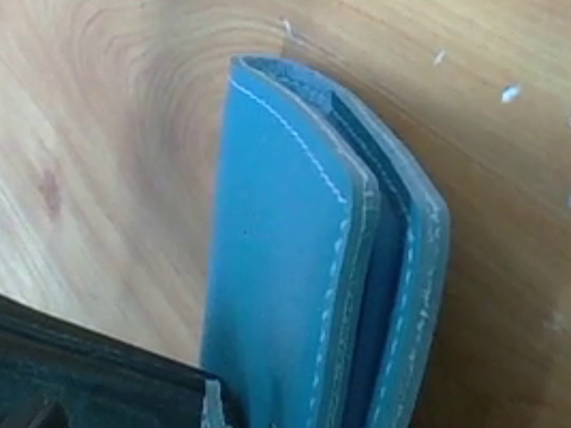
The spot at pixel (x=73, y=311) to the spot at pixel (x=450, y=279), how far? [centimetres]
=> It's about 15.0 cm.
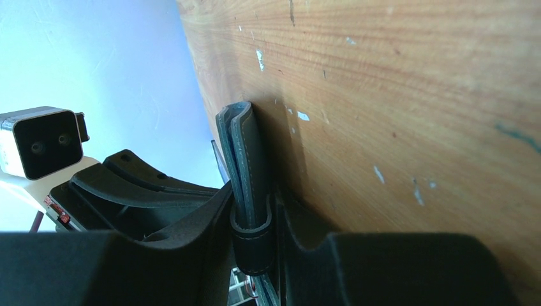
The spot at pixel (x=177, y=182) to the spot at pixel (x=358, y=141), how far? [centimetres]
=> It's about 15.9 cm.
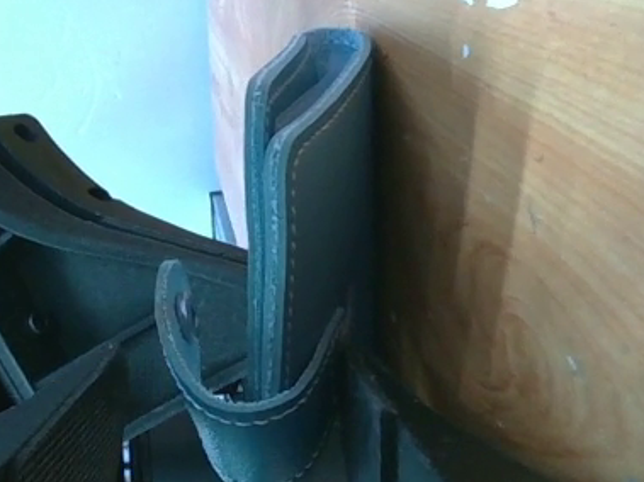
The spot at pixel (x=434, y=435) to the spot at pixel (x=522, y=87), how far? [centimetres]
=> It's about 4.8 cm.
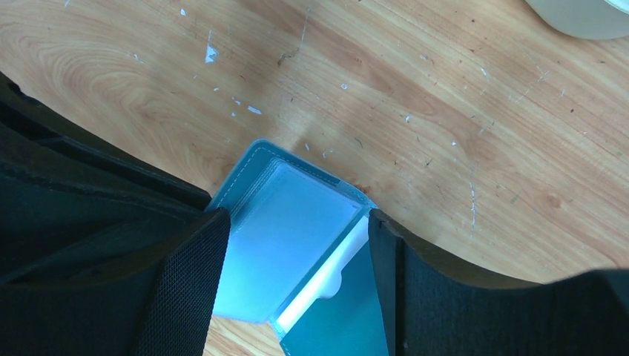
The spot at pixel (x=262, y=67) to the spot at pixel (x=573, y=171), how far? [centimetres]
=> It's about 18.2 cm.
